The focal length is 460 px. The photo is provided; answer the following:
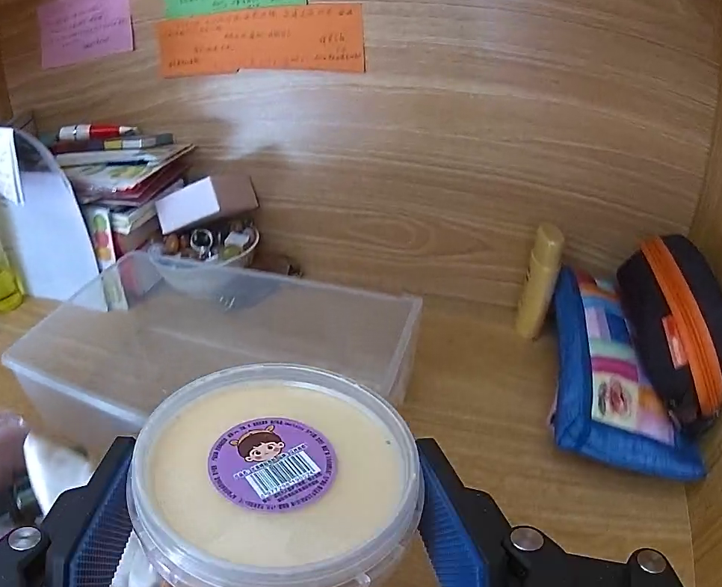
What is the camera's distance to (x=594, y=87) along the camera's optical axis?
12.83 inches

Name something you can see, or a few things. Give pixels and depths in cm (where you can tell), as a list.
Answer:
- yellow tube (540, 283): 37.5 cm
- empty clear plastic bin (338, 313)
- cream-filled tub (276, 478): 9.4 cm

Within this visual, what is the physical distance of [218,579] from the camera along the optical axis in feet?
0.240

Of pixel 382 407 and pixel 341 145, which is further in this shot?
pixel 341 145

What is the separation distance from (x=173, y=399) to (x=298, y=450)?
0.115 feet

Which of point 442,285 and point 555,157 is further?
point 442,285

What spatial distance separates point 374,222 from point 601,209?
0.718 ft

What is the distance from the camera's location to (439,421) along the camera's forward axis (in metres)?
0.330

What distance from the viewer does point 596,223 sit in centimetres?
38.5

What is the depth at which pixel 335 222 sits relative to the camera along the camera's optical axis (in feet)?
1.496

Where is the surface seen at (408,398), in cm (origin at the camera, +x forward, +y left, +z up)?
(34.8, -3.8, -8.0)

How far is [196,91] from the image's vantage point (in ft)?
1.352

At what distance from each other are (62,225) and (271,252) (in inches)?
8.72

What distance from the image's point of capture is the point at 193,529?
8.1cm

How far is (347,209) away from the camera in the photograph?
0.446 metres

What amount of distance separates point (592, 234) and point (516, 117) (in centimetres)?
12.6

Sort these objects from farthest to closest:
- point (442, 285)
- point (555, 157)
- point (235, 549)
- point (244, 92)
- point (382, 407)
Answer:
point (442, 285) > point (244, 92) > point (555, 157) > point (382, 407) > point (235, 549)

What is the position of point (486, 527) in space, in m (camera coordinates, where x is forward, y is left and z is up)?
(0.079, -0.026, -0.044)
